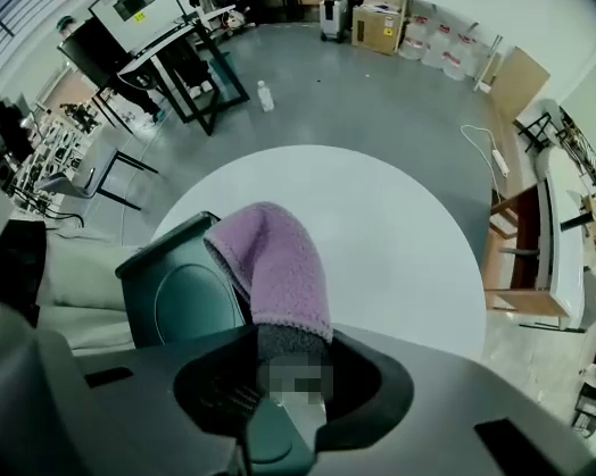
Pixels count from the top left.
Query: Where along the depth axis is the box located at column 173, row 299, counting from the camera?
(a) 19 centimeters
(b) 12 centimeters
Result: b
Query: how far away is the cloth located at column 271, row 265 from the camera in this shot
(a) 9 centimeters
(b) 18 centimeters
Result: a
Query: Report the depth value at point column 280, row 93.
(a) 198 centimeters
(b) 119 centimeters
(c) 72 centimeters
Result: b
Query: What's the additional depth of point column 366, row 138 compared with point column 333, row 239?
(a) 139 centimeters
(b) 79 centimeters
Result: b
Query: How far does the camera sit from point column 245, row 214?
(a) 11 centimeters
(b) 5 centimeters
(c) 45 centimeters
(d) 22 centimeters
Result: a
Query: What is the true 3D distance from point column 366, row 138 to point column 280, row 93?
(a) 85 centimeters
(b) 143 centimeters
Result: a
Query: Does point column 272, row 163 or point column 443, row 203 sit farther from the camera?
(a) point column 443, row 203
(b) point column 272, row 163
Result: a
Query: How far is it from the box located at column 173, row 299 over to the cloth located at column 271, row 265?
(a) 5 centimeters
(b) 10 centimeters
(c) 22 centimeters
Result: b
